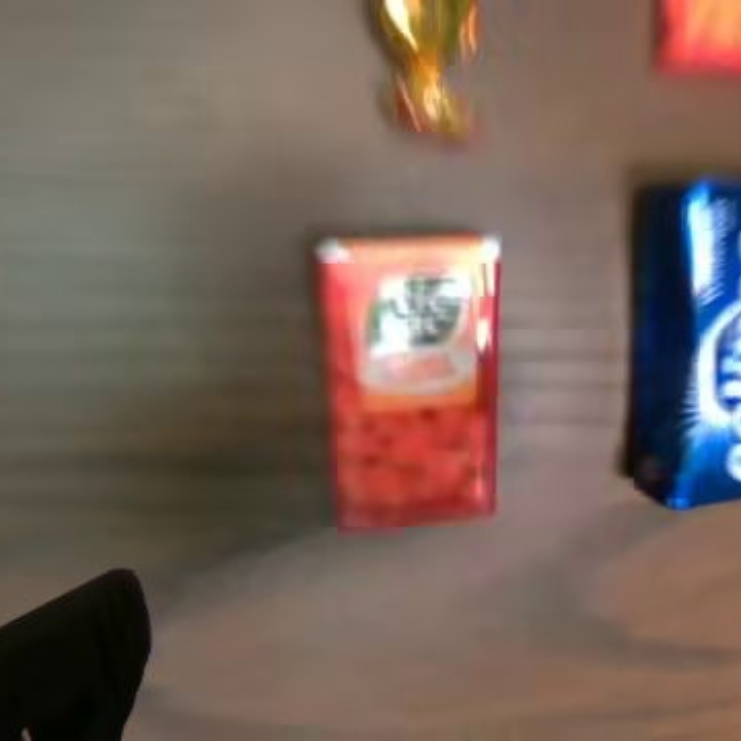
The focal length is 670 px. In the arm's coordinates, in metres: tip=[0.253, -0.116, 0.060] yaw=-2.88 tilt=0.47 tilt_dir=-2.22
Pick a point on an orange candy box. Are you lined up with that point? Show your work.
Orange candy box: pixel (410, 379)
Going straight down, the gripper lands at: (372, 480)
Error right in the image: about 0.008 m
Error up in the image: about 0.024 m
Image right, in the arm's axes = (cos(yaw), sin(yaw)) = (cos(-2.88), sin(-2.88)) = (-0.966, -0.259)
Image up, in the arm's axes = (-sin(yaw), cos(yaw)) = (0.259, -0.966)
Move = error right * image right + error up * image up = 0.008 * (-0.966, -0.259) + 0.024 * (0.259, -0.966) = (-0.002, -0.025) m
Target = tip + move = (0.253, -0.116) + (-0.002, -0.025) = (0.251, -0.141) m
Length of the move = sqrt((-0.002)^2 + (-0.025)^2) = 0.025 m
Lined up (within 0.02 m)? 0.025 >= 0.02, so no
